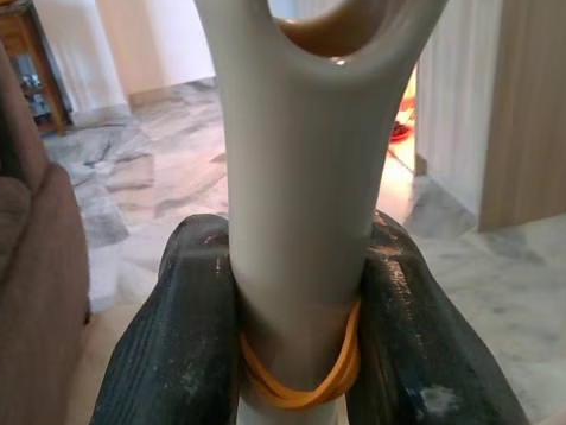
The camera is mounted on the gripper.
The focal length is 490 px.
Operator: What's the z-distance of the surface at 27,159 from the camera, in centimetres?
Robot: In this image, the depth of the surface at 27,159 is roughly 99.2 centimetres.
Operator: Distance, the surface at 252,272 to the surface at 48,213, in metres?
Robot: Straight-line distance, the surface at 252,272 to the surface at 48,213: 1.040 metres.
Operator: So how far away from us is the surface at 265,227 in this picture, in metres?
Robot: Measured from the camera, the surface at 265,227 is 0.063 metres away.
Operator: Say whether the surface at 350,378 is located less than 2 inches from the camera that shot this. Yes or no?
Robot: No.
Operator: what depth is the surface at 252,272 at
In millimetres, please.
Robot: From the viewpoint of this photo, the surface at 252,272 is 68 millimetres away.
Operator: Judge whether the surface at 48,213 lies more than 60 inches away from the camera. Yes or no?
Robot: No.
